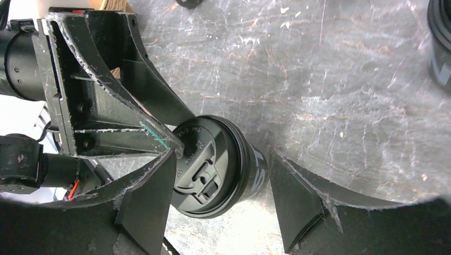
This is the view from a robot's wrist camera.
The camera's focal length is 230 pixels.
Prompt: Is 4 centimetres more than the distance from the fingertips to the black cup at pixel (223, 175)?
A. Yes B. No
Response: A

